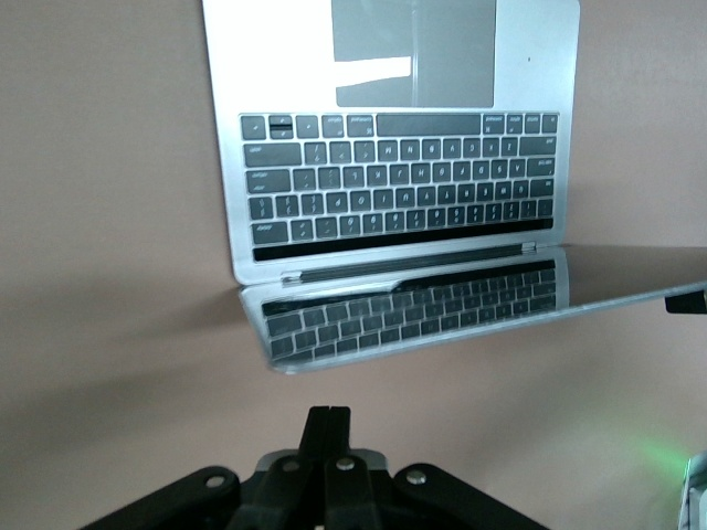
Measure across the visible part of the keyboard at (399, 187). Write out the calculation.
True size ≈ 10.2 cm
Edges: (399, 114), (400, 243)
Size in the image = sqrt((400 - 399)^2 + (243 - 114)^2) = 129 px
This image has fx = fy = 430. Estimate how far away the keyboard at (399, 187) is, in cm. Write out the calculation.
Distance = focal length * true size / size in the image = 430 * 10.2 / 129 = 34.0 cm
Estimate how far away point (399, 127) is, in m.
0.333
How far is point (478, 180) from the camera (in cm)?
36.7
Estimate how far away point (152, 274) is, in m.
0.302
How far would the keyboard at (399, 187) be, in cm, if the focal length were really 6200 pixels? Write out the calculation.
Distance = focal length * true size / size in the image = 6200 * 10.2 / 129 = 490.2 cm
